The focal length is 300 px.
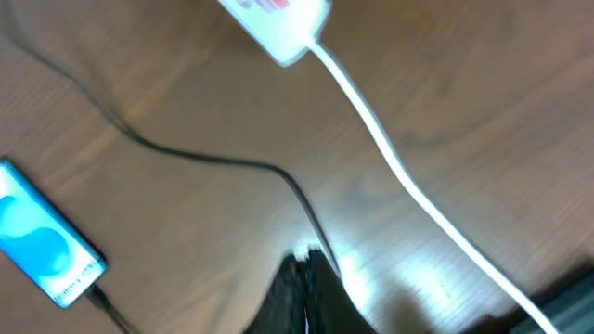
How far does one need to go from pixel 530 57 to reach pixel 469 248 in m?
0.178

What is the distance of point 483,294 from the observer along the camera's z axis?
0.289 metres

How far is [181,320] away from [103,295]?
8.9 centimetres

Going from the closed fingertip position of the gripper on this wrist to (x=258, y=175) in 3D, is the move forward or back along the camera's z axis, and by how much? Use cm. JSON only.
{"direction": "forward", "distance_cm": 19.7}

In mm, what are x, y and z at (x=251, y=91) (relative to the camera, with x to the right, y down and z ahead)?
(-40, -70, 283)

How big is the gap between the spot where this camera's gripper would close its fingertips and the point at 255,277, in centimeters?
22.8

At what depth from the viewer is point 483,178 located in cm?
27.5

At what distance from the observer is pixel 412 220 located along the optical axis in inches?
11.24

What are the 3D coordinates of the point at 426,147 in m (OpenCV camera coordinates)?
(0.122, -0.017, 0.276)

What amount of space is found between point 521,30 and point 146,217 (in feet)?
1.280

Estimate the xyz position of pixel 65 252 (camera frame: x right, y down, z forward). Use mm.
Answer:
(-237, 90, 308)

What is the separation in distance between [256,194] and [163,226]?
0.338ft

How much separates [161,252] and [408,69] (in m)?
0.301

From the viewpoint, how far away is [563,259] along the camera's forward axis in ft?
0.915

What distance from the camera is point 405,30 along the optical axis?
26.5cm

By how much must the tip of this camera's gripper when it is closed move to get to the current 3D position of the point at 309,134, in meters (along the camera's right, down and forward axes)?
(0.015, -0.065, 0.188)

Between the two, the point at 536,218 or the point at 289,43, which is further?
the point at 536,218

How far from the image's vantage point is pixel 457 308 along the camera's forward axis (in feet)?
0.962

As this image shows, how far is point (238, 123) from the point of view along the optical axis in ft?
0.943

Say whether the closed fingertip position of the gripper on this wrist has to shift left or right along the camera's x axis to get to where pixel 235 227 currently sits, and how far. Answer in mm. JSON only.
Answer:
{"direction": "left", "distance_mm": 59}

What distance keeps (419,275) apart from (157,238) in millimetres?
266

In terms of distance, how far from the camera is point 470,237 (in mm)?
283

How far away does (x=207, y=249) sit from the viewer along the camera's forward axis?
1.002 feet

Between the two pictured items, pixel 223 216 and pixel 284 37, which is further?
pixel 223 216

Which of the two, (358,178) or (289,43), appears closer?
(289,43)
